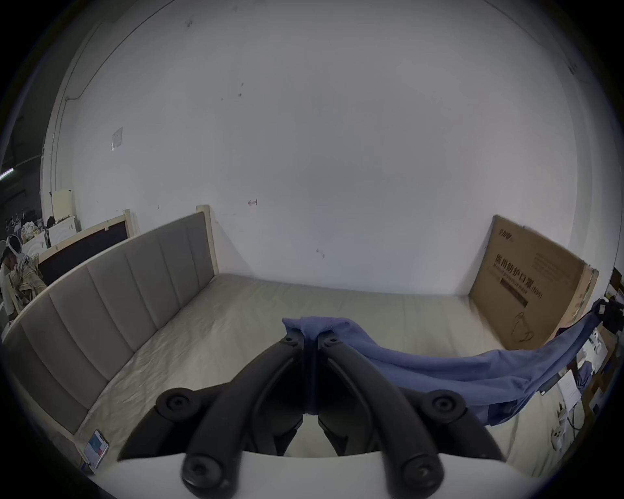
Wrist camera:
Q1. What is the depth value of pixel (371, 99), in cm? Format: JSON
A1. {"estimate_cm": 57.8}

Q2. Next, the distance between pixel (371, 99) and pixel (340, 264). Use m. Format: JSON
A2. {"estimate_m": 0.774}

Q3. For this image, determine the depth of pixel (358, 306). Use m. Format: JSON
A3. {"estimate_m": 0.774}

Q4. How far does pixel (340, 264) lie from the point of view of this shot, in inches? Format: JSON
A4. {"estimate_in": 34.8}

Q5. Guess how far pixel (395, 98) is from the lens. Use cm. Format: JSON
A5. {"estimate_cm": 55.6}

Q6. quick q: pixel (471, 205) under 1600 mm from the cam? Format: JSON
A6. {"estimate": true}

